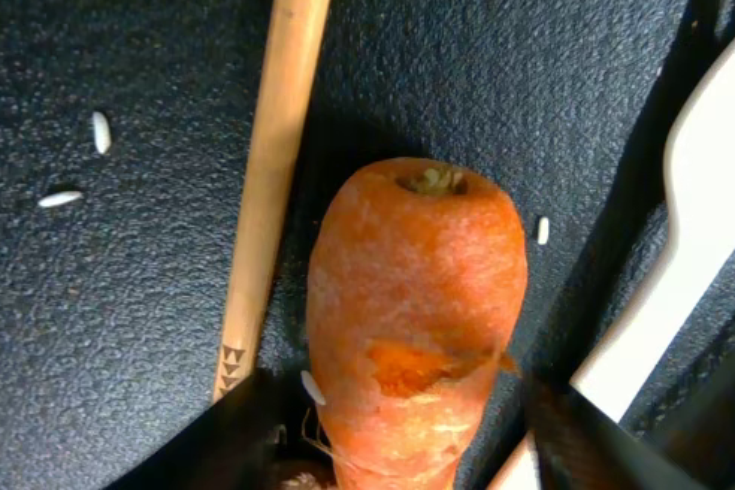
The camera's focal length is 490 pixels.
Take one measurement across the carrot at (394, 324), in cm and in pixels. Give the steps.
Real size: about 3.2 cm
Edges: (308, 324), (514, 324)
Size in pixels = 514 - 308 = 206 px
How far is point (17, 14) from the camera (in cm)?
7.0
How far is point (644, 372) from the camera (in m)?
0.10
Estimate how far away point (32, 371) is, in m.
0.10
